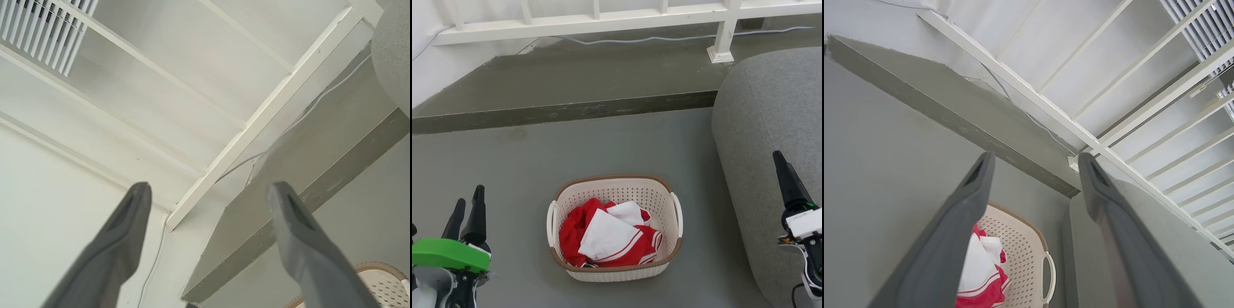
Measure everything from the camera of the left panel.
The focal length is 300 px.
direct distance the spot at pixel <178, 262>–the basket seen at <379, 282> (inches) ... 28.7
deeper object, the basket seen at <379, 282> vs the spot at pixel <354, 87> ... spot at pixel <354, 87>
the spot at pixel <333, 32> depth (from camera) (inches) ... 27.5
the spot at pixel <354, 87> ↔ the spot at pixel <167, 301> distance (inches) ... 35.6
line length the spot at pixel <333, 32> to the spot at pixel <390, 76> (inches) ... 14.5
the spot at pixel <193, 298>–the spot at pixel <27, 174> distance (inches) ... 27.2
